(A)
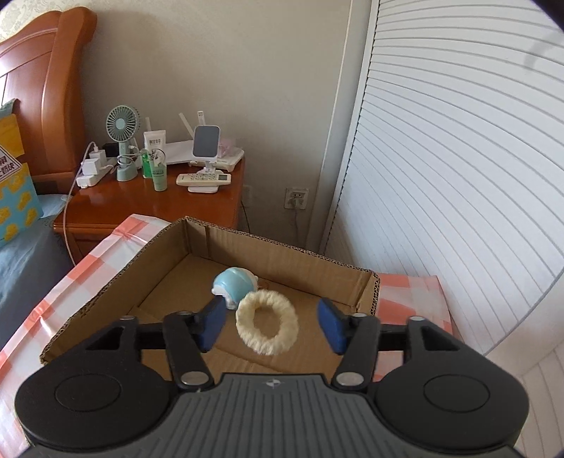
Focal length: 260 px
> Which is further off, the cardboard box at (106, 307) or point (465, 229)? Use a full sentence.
Checking the cardboard box at (106, 307) against point (465, 229), the farther from the camera turns out to be point (465, 229).
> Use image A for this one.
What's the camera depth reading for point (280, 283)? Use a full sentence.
Point (280, 283) sits 0.322m from the camera.
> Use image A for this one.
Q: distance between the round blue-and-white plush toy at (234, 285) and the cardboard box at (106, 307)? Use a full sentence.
The estimated distance from the cardboard box at (106, 307) to the round blue-and-white plush toy at (234, 285) is 0.139m.
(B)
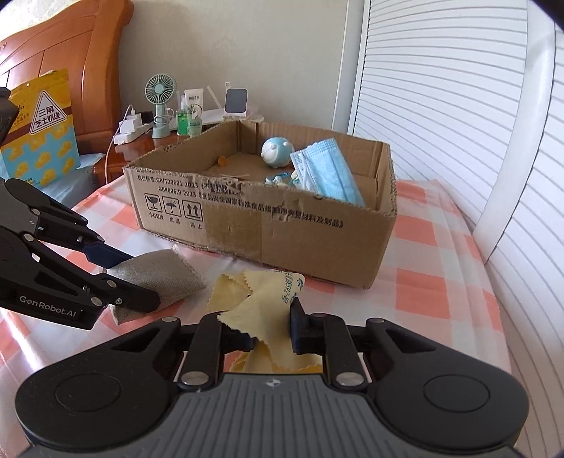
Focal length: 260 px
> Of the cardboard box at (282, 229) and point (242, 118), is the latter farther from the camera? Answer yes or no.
yes
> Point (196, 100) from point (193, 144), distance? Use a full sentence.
From point (196, 100) to point (193, 144) it is 0.411m.
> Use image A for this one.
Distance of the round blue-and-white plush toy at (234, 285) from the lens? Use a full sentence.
The distance between the lens and the round blue-and-white plush toy at (234, 285) is 0.265m.
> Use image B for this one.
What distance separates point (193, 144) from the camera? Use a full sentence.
The camera sees point (193, 144) at a depth of 0.317m.
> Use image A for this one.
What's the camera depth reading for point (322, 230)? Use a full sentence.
Point (322, 230) lies at roughly 1.034m from the camera.
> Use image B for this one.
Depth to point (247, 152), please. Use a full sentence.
From the lens, point (247, 152) is about 0.429m away.
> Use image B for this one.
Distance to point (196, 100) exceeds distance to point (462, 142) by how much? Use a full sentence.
The camera's distance to point (196, 100) is greater than its distance to point (462, 142) by 0.263m.
